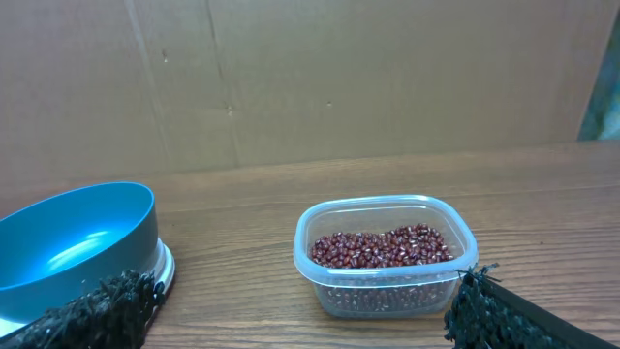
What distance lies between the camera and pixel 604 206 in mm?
406

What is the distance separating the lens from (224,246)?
1.351 feet

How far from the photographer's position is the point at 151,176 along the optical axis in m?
0.649

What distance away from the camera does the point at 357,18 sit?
1.709 feet

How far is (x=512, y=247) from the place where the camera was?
35.4cm

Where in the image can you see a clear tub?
[388,285]

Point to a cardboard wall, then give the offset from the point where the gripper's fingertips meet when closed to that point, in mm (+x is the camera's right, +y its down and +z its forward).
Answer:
(310, 79), offset (6, -204, 473)

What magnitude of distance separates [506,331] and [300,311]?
0.847 ft

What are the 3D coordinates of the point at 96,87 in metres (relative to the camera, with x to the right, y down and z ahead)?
(-0.398, -0.161, 0.589)

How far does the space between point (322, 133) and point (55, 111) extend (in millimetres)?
525

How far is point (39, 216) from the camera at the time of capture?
347mm

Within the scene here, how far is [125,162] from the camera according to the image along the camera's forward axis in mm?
656

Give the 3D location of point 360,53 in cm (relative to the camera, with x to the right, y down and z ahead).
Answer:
(9.3, -20.7, 54.5)

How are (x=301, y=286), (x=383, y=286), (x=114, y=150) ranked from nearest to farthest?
(x=383, y=286) < (x=301, y=286) < (x=114, y=150)

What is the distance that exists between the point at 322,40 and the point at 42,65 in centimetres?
51.6

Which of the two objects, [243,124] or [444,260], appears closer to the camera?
[444,260]

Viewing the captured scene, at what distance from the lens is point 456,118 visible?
0.587m

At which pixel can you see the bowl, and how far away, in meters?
(78, 241), 0.370 meters

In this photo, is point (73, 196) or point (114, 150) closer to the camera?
point (73, 196)

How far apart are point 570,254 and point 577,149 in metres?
0.327
